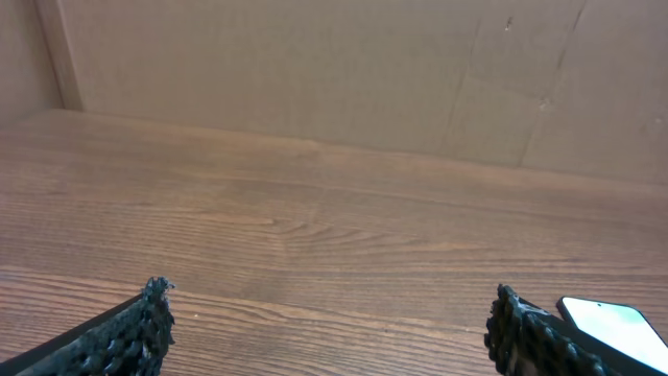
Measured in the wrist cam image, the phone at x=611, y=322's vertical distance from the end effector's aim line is 181 millimeters down.
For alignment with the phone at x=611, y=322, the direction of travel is right.
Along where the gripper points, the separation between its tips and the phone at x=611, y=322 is 160 millimeters.
